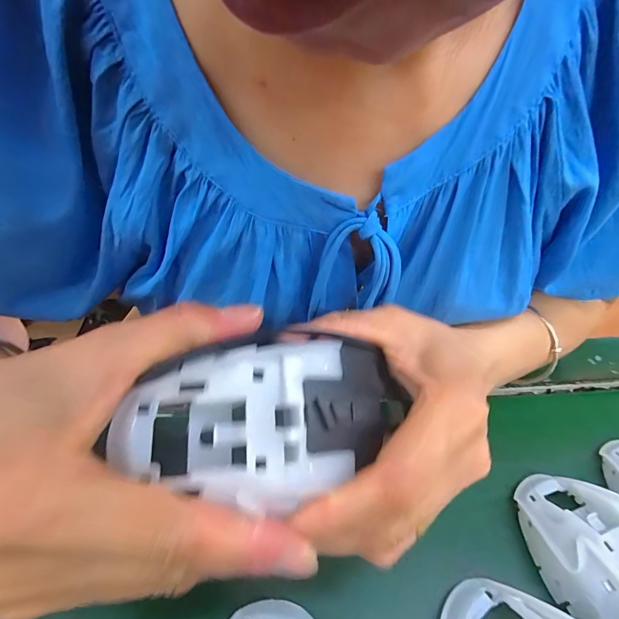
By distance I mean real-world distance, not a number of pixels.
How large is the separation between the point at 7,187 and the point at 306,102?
0.396ft

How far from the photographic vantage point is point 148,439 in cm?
11.9

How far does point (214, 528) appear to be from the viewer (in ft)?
0.35

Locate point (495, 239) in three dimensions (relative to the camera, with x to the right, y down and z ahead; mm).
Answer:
(91, -34, 178)

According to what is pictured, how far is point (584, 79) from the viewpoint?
14.9cm

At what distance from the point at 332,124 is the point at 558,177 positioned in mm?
105

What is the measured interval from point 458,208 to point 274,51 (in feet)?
0.33

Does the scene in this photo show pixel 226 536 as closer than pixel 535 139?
Yes

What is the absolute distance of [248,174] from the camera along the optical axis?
15.4 centimetres

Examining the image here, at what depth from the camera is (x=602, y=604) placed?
162 millimetres

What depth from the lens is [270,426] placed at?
120mm

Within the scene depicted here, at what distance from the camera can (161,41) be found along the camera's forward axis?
13.2 centimetres

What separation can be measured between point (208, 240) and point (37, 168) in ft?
0.23

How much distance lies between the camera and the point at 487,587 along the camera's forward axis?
17.2 cm

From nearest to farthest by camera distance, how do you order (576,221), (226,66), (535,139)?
(226,66)
(535,139)
(576,221)

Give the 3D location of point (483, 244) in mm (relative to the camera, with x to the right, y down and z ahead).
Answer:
(86, -32, 179)

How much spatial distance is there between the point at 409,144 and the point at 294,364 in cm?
10.5

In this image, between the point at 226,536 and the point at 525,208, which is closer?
the point at 226,536

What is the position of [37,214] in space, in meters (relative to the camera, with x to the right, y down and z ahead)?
(-0.114, -0.040, 0.153)

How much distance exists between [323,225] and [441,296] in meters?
0.07

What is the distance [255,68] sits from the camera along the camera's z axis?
0.440 ft

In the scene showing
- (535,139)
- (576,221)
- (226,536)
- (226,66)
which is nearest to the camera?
(226,536)
